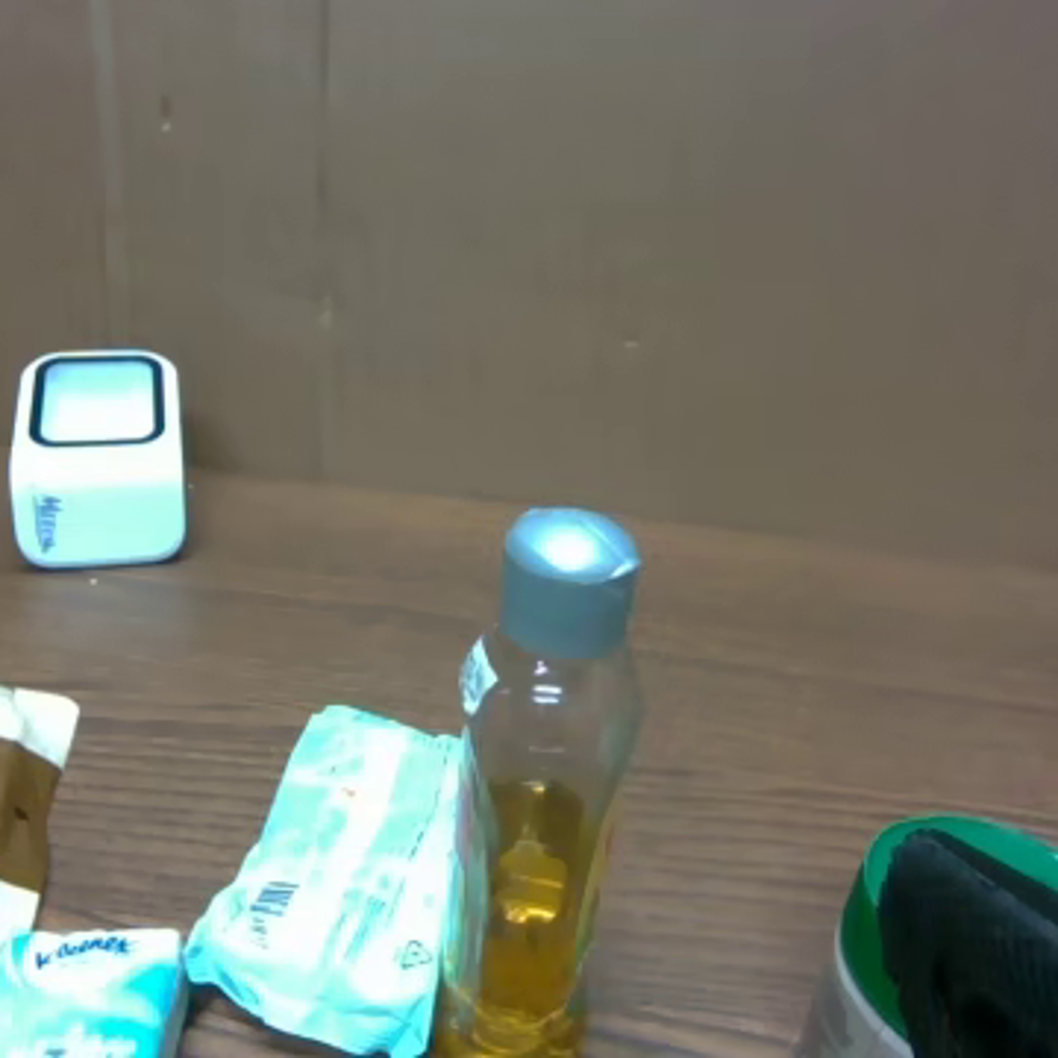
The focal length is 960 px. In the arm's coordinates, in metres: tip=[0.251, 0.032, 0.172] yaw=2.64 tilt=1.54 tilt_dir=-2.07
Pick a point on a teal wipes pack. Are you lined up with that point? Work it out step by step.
Teal wipes pack: pixel (348, 880)
Spot straight below the gripper: below the picture
Offset right in the picture ≈ -0.016 m
Offset up in the picture ≈ 0.148 m
Picture right, in the arm's axes = (cos(yaw), sin(yaw)) = (cos(2.64), sin(2.64)) = (-0.877, 0.481)
Picture up, in the arm's axes = (-sin(yaw), cos(yaw)) = (-0.481, -0.877)
Move = offset right · picture right + offset up · picture up = -0.016 · (-0.877, 0.481) + 0.148 · (-0.481, -0.877) = (-0.057, -0.137) m
Goal = tip + move = (0.251, 0.032) + (-0.057, -0.137) = (0.194, -0.105) m
Length of the move = √((-0.057)² + (-0.137)²) = 0.148 m
Lined up (within 0.02 m)? 0.148 ≥ 0.02, so no
